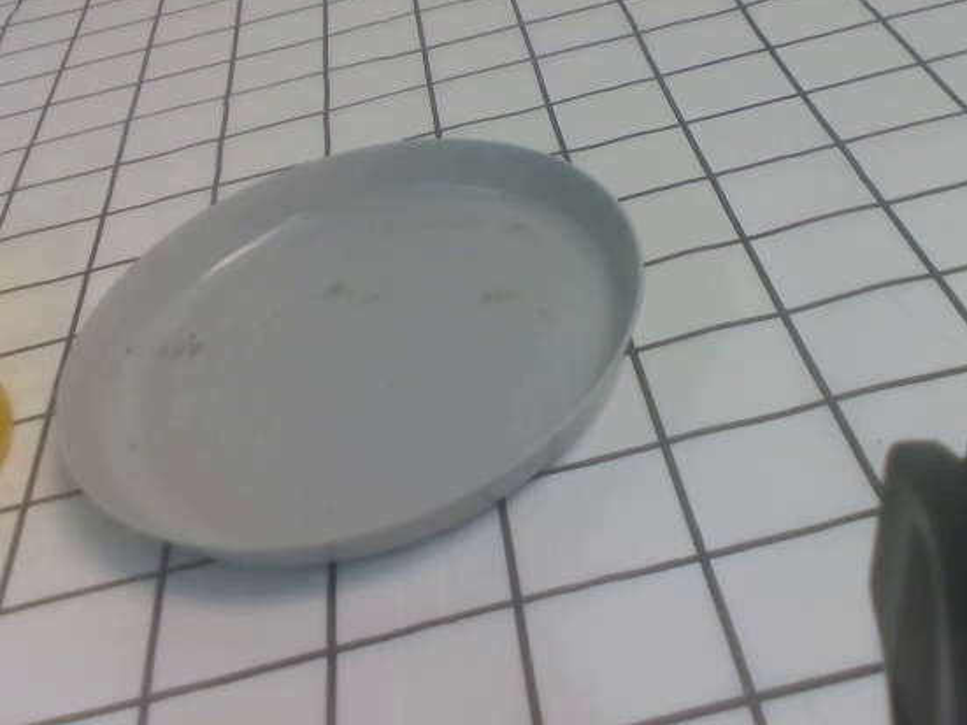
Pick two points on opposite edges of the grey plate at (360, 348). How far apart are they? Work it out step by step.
Actual size ≈ 18.7 cm
Edge pixels: (61, 452), (639, 259)
Size in pixels = √((639 − 61)² + (452 − 259)²) = 609 px
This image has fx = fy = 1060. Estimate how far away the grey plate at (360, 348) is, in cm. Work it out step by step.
Depth = focal length × actual size / size in pixels = 1060 × 18.7 / 609 = 32.5 cm
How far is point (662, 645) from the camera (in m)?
0.259
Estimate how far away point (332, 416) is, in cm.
33.4
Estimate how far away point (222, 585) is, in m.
0.296
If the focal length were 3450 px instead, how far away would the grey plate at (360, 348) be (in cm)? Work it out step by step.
Depth = focal length × actual size / size in pixels = 3450 × 18.7 / 609 = 105.9 cm
